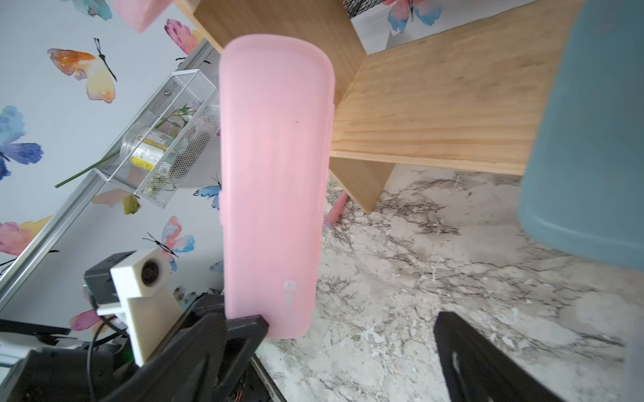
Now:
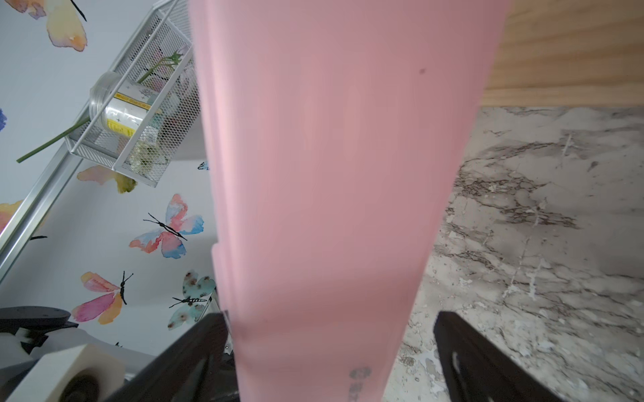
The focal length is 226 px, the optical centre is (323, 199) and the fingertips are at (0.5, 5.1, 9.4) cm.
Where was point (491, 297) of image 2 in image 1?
[410, 285]
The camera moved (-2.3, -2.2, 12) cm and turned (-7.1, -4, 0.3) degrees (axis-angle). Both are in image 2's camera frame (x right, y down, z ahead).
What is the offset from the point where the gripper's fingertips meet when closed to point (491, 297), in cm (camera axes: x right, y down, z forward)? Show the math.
Same point in image 1: (410, 285)
Lens distortion: small
With the camera's turn undone = (410, 285) rotated by (7.1, 4, -0.3) degrees = (425, 256)
Disparity in x = 425 - 491 = -66 px
Pixels from centre = 425 - 323 = 102 px
Depth = (focal length × move right - pixels from centre × move ahead) / disparity = (226 × (-2.3) - 102 × 12) / (-66) = (-519.8 - 1224) / (-66) = -1743.8 / (-66) = 26.4 cm
Right of the camera ≈ 19.7 cm
Down from the camera ≈ 10.7 cm
Offset = (right, down, depth) - fingertips = (19.7, 10.7, 26.4) - (0.5, 5.1, 9.4) = (19.2, 5.6, 17.0) cm
Between the fingers? no
